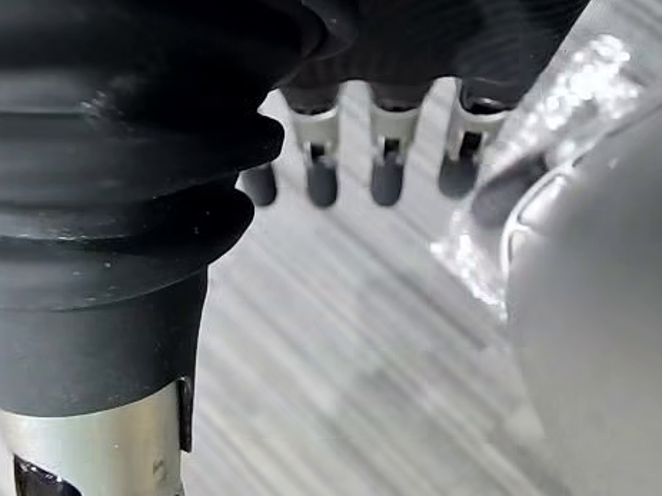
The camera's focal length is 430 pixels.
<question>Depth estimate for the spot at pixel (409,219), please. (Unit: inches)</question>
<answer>21.8 in.</answer>
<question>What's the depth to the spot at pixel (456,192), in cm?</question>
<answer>15.8 cm.</answer>
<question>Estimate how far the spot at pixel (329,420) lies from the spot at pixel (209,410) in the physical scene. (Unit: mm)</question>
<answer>207 mm.</answer>
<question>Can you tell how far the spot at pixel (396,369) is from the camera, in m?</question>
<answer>0.593 m.</answer>
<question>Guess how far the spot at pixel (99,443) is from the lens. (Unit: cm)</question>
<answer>6.6 cm.</answer>
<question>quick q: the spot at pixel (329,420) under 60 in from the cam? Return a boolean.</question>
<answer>True</answer>
